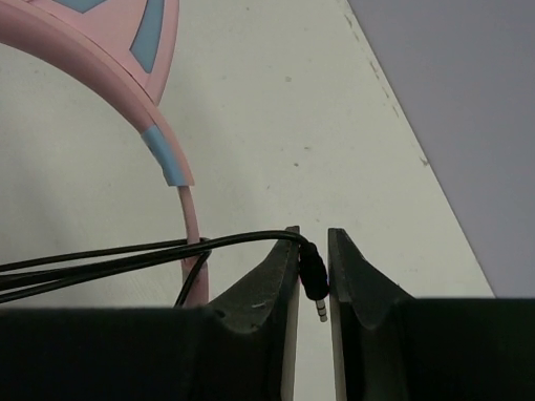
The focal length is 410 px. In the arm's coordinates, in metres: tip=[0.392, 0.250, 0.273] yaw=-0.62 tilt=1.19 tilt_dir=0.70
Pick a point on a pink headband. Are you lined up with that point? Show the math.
Pink headband: at (99, 19)
Going straight down, the gripper lands at: (152, 266)
Error right in the picture ≈ -0.077 m
Error up in the picture ≈ 0.065 m
Picture right, in the arm's axes = (cos(yaw), sin(yaw)) = (cos(-0.62), sin(-0.62)) = (0.814, -0.581)
Picture up, in the arm's axes = (-sin(yaw), cos(yaw)) = (0.581, 0.814)
Move = error right · picture right + error up · picture up = -0.077 · (0.814, -0.581) + 0.065 · (0.581, 0.814) = (-0.025, 0.098) m
New position = tip + move = (0.392, 0.250) + (-0.025, 0.098) = (0.367, 0.348) m
Distance to move = √((-0.025)² + 0.098²) = 0.101 m
Lined up (within 0.02 m)? 0.101 ≥ 0.02, so no
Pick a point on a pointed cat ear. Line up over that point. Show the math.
Pointed cat ear: at (120, 2)
Going straight down, the gripper lands at: (152, 266)
Error right in the picture ≈ -0.072 m
Error up in the picture ≈ 0.072 m
Picture right, in the arm's axes = (cos(yaw), sin(yaw)) = (cos(-0.62), sin(-0.62)) = (0.814, -0.581)
Picture up, in the arm's axes = (-sin(yaw), cos(yaw)) = (0.581, 0.814)
Move = error right · picture right + error up · picture up = -0.072 · (0.814, -0.581) + 0.072 · (0.581, 0.814) = (-0.017, 0.100) m
New position = tip + move = (0.392, 0.250) + (-0.017, 0.100) = (0.375, 0.350) m
Distance to move = √((-0.017)² + 0.100²) = 0.101 m
Lined up before the move (within 0.02 m)? 0.101 ≥ 0.02, so no
